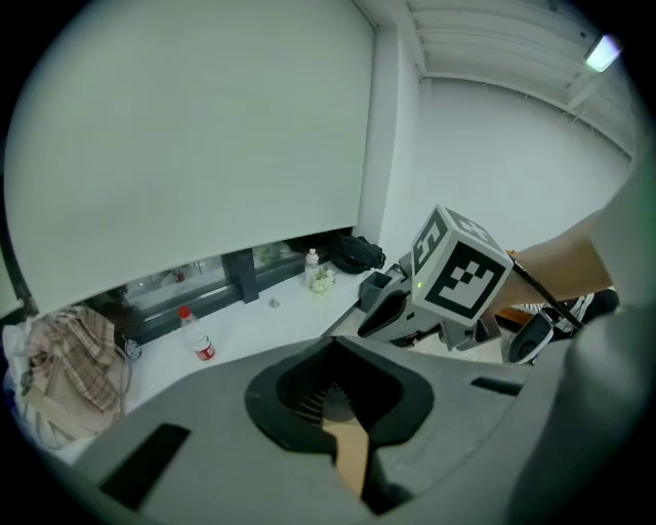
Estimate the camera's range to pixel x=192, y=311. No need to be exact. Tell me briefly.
Maybe 54 cm.
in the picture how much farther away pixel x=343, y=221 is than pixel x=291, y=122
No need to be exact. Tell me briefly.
Around 58 cm, I think.
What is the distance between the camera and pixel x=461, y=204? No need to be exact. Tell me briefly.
Estimated at 147 cm.
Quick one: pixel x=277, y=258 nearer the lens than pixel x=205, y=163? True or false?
false
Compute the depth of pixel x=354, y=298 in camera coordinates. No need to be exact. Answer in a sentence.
Pixel x=354, y=298 sits about 109 cm away.
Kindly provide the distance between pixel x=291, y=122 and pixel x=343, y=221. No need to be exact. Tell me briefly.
Roughly 71 cm.
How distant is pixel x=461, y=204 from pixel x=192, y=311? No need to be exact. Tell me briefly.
approx 257 cm
